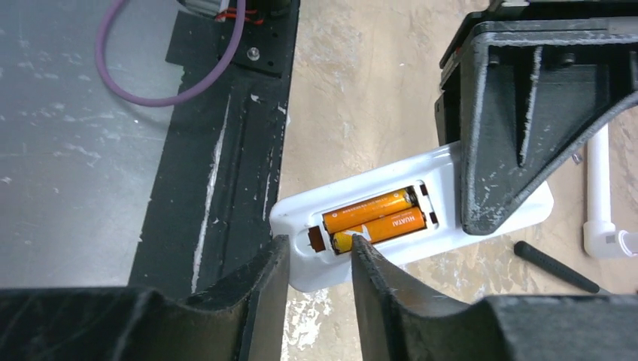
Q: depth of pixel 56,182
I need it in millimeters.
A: 258 mm
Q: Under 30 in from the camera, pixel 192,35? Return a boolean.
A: True
